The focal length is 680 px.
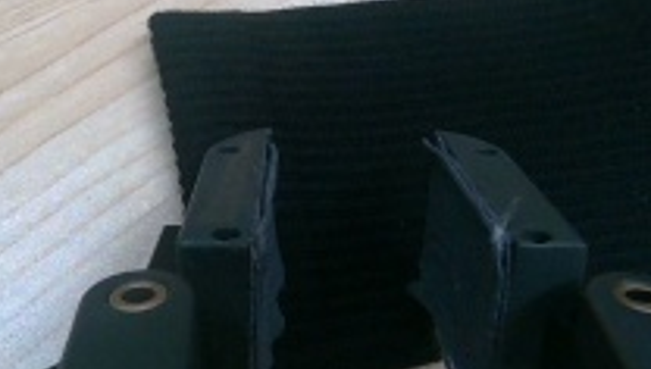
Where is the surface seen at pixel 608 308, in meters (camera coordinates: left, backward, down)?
(-0.026, -0.065, 0.011)

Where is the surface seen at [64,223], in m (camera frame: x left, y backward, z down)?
(0.046, -0.117, 0.007)

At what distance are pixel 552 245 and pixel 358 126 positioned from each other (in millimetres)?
56

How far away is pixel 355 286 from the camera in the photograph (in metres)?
0.103

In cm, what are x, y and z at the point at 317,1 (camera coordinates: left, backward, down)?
(0.2, -14.7, -4.0)

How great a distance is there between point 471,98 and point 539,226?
0.060 m

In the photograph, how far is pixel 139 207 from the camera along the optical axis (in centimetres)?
12.0

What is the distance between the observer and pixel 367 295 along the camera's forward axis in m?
0.102

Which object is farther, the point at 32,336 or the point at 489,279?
the point at 32,336

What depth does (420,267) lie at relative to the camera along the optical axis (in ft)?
0.318

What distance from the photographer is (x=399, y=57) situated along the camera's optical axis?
13.3cm

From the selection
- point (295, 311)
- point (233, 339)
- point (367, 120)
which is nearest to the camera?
point (233, 339)

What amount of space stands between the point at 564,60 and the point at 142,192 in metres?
0.089

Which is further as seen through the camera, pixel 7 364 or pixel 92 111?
pixel 92 111

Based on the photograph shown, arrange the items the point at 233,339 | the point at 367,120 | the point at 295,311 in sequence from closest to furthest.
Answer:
the point at 233,339 → the point at 295,311 → the point at 367,120

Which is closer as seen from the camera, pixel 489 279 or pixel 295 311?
pixel 489 279

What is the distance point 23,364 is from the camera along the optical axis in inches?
4.13

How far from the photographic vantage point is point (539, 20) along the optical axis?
147 mm

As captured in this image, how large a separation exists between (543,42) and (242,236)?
98 mm

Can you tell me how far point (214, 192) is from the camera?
0.079m

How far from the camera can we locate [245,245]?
6.8cm

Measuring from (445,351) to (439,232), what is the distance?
1.5 centimetres
